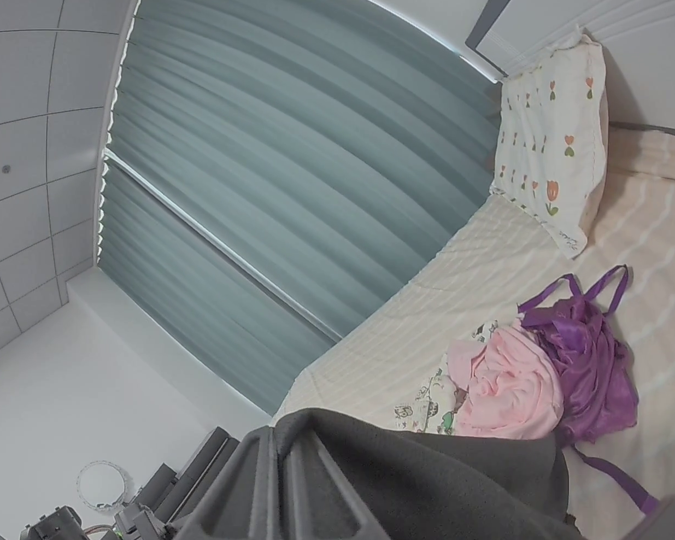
| the spot at pixel column 158, row 180 camera range | 1.89 m |
| range to the spot at pixel column 94, row 399 | 2.06 m |
| point-to-point distance the spot at pixel column 94, row 399–the spot at pixel column 379, row 93 | 3.59 m |
